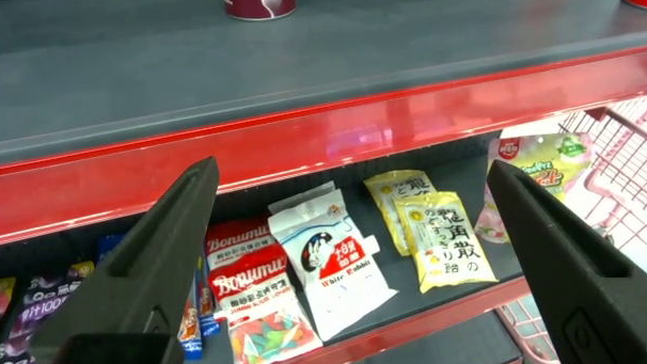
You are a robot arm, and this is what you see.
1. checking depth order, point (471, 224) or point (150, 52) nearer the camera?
point (150, 52)
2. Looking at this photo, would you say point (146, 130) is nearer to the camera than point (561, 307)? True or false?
false
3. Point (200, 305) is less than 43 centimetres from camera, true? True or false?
false
